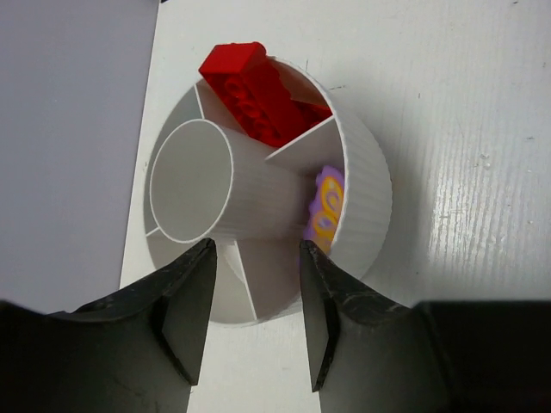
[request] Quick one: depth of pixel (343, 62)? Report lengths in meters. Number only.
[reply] 0.257
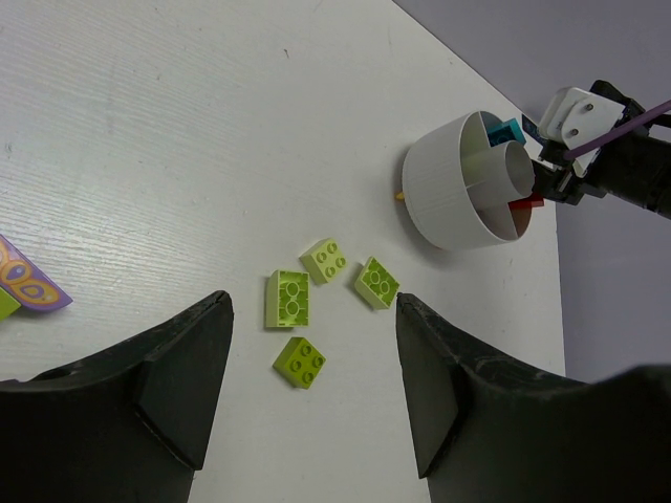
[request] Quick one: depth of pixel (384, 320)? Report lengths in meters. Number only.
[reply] 0.441
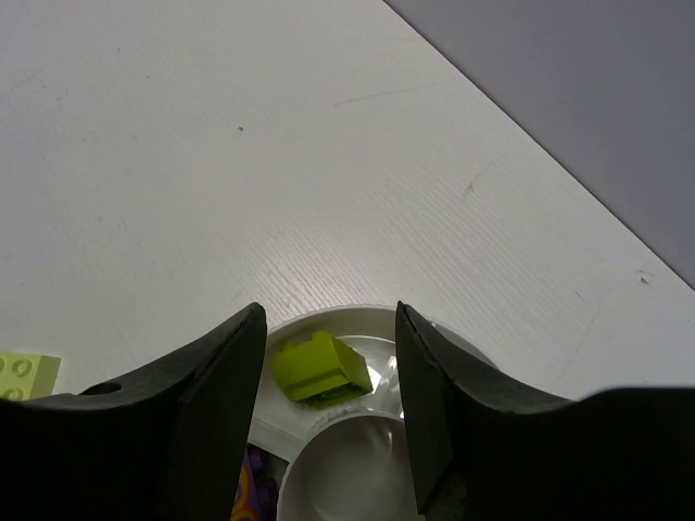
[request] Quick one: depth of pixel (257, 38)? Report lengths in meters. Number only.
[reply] 0.343
